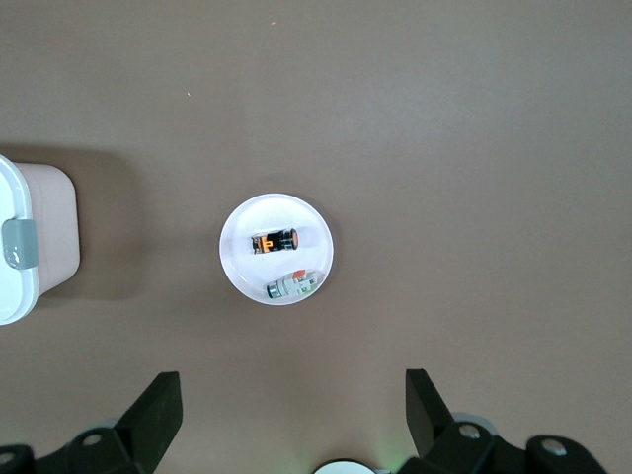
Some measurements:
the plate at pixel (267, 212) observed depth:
62 centimeters
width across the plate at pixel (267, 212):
18 centimeters
